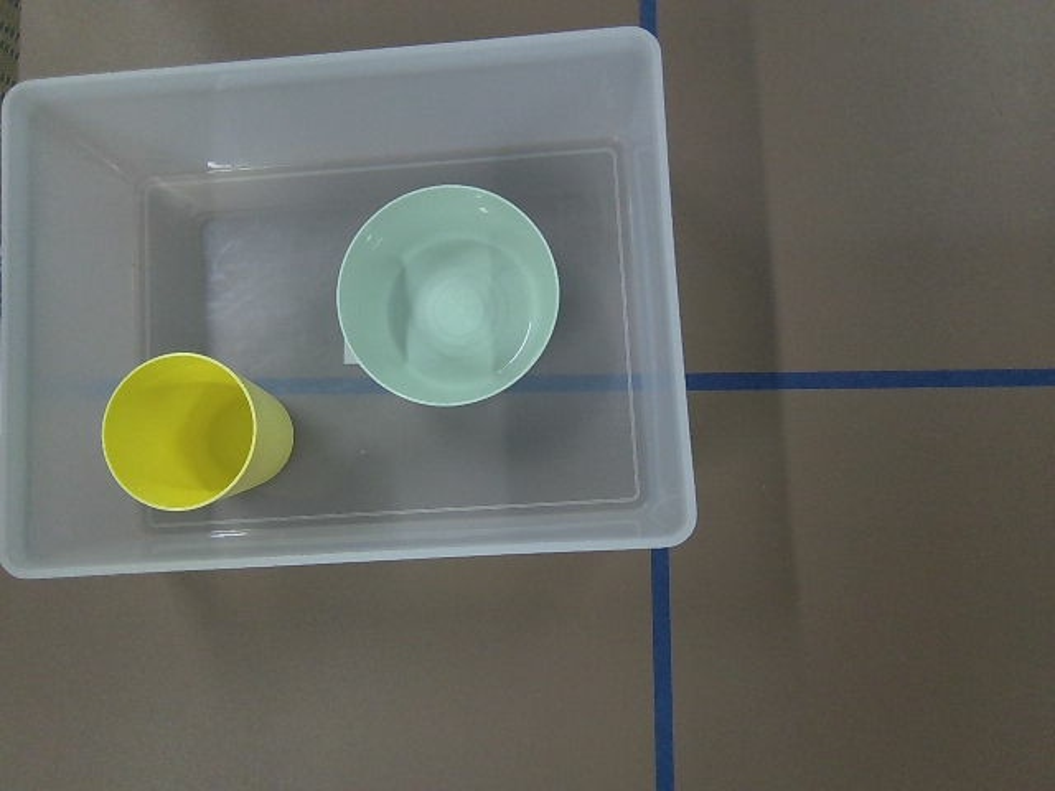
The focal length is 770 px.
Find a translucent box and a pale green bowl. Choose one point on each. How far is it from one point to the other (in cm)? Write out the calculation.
Translucent box: pixel (185, 205), depth ≈ 46.9 cm
Pale green bowl: pixel (449, 289), depth ≈ 45.4 cm
Offset across the image ≈ 17.1 cm
Depth offset = 46.9 − 45.4 = 1.5 cm
Straight-line distance = √(offset across the image² + depth offset²) = √(17.1² + 1.5²) = 17.2 cm
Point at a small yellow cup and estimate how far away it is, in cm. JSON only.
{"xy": [195, 435], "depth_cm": 43.4}
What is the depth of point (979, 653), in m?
0.419
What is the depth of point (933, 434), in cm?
43.2
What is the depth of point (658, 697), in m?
0.426
